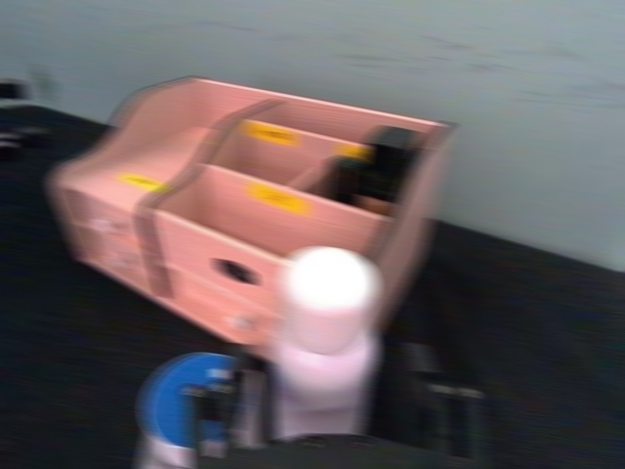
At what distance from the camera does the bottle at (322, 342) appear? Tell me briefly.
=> 138 millimeters or so.
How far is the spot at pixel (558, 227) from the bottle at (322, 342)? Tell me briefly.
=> Roughly 366 millimeters.
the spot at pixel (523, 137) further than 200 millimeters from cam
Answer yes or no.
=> yes
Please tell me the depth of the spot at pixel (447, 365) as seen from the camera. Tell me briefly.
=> Maybe 279 millimeters.
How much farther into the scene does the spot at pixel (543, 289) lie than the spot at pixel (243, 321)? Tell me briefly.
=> Around 66 millimeters deeper.
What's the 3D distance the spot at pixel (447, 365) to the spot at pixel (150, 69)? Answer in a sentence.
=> It's about 568 millimeters.
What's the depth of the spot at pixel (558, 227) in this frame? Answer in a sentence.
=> That's 398 millimeters.
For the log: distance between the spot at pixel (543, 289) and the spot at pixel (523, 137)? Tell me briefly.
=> Roughly 148 millimeters in a straight line.
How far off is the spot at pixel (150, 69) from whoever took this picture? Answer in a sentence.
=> It's roughly 576 millimeters from the lens.
